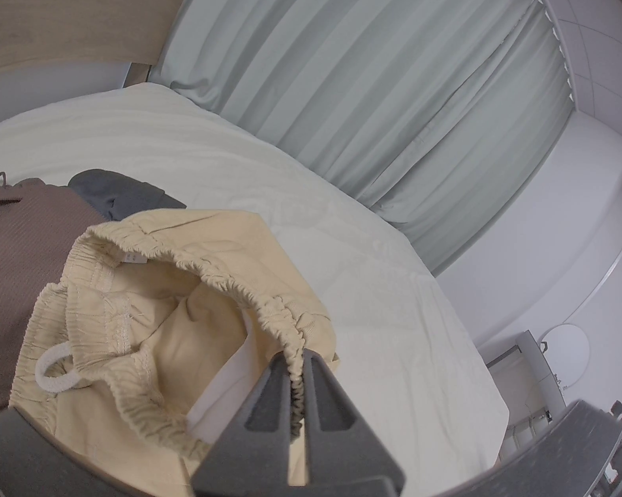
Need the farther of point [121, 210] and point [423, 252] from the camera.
Point [423, 252].
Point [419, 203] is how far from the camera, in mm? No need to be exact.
~1395 mm.
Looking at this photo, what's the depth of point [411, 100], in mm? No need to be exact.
~936 mm.
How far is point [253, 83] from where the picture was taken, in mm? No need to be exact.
~777 mm.
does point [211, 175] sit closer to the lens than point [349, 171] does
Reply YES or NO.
YES.
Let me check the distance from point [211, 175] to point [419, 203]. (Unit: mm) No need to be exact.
~1431 mm.
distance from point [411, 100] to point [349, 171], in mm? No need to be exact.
~563 mm.
